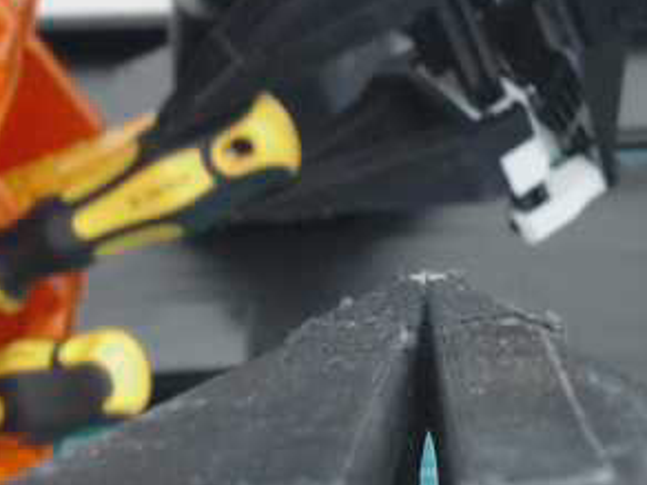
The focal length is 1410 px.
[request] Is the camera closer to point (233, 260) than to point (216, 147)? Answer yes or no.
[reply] No
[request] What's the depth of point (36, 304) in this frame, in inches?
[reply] 17 inches
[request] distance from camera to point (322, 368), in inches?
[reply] 5 inches
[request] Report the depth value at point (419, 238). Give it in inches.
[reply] 28 inches
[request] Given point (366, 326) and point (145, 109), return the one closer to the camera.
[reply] Point (366, 326)
